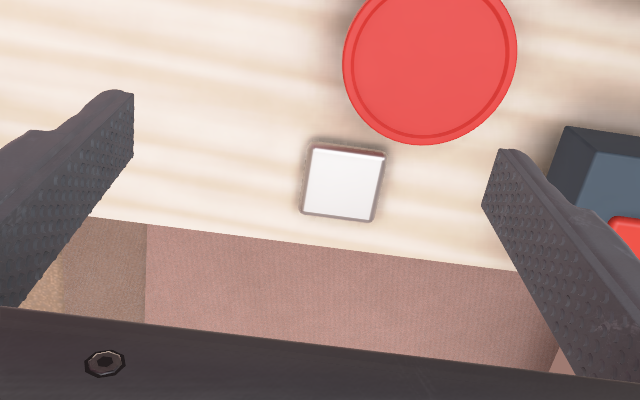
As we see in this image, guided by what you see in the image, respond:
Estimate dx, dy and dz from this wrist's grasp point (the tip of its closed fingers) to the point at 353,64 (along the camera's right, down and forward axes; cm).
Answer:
(2.2, -6.4, 13.6)

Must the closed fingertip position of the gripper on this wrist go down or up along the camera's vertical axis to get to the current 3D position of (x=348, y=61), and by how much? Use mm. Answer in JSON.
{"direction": "up", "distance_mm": 65}

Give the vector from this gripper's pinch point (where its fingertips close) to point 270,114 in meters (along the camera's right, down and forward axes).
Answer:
(-0.034, -0.044, 0.205)

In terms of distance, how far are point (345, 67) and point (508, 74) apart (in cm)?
9.8

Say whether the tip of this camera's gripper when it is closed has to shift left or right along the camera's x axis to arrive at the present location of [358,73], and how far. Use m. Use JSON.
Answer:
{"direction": "right", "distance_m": 0.025}

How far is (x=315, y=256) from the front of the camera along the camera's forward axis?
4.527 ft

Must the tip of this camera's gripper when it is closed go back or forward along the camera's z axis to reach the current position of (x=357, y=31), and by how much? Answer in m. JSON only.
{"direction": "forward", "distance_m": 0.126}

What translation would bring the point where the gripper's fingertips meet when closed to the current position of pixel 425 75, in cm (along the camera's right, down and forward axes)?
(6.5, -5.8, 14.0)

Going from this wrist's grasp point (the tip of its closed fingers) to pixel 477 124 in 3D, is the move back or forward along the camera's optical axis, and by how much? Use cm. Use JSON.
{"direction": "forward", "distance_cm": 15.2}

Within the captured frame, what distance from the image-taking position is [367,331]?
1.483 m

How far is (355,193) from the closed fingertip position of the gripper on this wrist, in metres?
0.223

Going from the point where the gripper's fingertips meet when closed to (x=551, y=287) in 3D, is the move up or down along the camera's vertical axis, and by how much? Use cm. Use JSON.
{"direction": "down", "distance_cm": 4.1}

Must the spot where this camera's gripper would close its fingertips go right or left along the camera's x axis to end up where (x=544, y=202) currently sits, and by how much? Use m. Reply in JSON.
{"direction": "right", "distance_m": 0.067}

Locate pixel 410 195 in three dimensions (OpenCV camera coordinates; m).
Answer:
(0.070, -0.003, 0.443)

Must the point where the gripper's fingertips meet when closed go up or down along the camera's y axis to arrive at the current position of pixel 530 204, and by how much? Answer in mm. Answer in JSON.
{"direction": "down", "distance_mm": 19}

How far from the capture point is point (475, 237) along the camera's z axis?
18.13 inches

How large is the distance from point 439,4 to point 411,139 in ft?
0.269

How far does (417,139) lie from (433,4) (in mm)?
81

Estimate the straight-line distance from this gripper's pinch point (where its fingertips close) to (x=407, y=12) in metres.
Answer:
0.162

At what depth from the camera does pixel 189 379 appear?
7.0 centimetres
